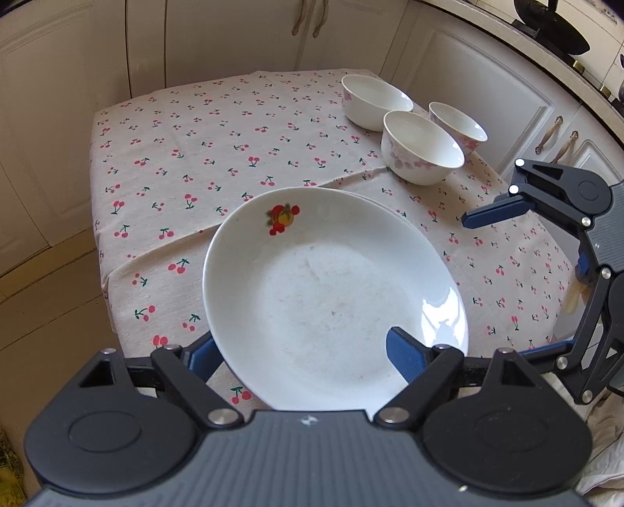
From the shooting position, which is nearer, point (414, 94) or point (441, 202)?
point (441, 202)

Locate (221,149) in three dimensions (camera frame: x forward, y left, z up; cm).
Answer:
(29.6, 9.8, 12.5)

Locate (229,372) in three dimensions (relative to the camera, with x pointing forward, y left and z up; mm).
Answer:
(182, 54, -75)

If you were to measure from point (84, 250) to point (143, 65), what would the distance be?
58.6cm

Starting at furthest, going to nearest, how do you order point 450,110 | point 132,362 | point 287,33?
point 287,33
point 450,110
point 132,362

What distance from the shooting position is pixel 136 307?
18.9 cm

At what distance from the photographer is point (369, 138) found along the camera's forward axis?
37.1 centimetres

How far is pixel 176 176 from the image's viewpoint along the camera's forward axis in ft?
0.86

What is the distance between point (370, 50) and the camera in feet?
2.51

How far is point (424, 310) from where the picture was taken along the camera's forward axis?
176mm

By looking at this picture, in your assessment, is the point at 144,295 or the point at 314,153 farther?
the point at 314,153

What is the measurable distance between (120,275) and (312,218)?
158 mm

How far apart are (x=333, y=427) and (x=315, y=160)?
30.4cm

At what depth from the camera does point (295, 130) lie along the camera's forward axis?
1.126ft

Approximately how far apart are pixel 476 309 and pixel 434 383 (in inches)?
8.62

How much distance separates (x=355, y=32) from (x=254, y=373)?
93.9 centimetres

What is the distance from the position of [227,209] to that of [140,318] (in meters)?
0.12

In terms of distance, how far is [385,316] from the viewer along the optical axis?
0.571 feet

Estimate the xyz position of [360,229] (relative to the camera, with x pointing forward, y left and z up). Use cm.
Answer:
(20.0, -3.6, 2.3)

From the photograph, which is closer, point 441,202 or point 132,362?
point 132,362

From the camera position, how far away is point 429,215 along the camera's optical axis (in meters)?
0.31

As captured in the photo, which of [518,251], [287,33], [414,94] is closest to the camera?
[518,251]

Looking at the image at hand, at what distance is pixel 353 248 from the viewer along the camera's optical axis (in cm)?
19.7
